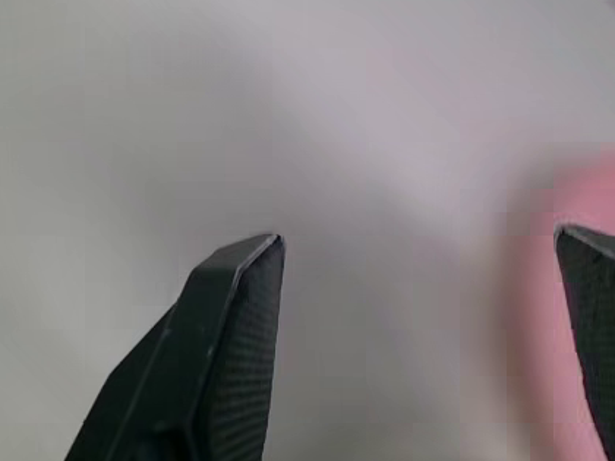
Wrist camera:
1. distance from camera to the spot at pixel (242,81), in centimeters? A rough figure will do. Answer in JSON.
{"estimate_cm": 20}
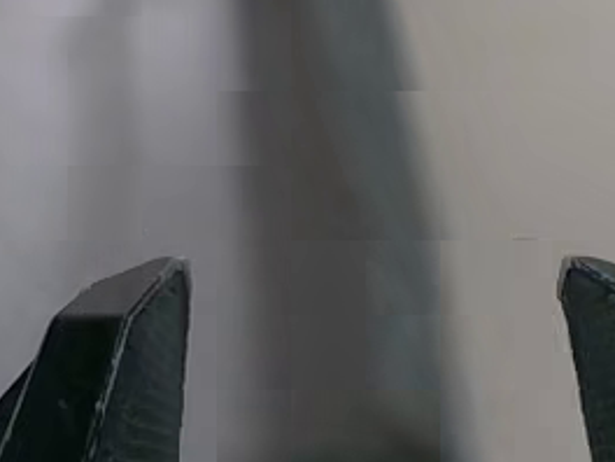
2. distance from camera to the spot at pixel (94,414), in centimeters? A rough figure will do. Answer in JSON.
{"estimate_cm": 7}
